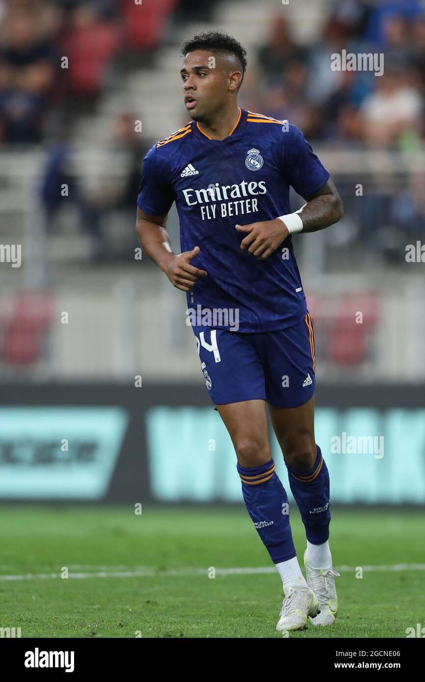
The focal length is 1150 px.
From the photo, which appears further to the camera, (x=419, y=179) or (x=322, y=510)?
(x=419, y=179)

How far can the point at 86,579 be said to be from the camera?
7.86 meters

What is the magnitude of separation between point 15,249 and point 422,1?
7110 millimetres

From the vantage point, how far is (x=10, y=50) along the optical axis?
1714cm

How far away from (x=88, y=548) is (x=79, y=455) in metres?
2.65

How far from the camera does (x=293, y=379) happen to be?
606 centimetres

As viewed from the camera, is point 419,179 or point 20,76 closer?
point 419,179

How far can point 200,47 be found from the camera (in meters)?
6.04

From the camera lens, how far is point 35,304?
41.3 feet

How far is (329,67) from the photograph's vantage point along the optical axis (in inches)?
626

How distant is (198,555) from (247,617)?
10.1 feet

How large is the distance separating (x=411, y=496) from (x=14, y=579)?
16.7 feet

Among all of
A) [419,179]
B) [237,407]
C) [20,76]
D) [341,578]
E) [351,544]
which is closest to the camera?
[237,407]

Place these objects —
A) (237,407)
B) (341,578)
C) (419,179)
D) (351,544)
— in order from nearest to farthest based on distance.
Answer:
1. (237,407)
2. (341,578)
3. (351,544)
4. (419,179)

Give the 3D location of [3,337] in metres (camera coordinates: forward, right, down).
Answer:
(12.44, -2.27, -0.04)

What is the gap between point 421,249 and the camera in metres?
12.4

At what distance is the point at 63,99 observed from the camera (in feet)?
57.5

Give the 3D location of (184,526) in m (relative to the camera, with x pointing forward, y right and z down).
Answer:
(11.12, -0.27, 1.79)

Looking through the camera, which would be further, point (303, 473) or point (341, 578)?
point (341, 578)

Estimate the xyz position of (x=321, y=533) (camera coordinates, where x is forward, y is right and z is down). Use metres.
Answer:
(6.34, 0.60, 1.06)

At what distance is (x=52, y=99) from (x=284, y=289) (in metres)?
12.0

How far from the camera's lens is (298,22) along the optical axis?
18.0 m

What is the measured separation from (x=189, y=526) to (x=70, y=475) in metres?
1.66
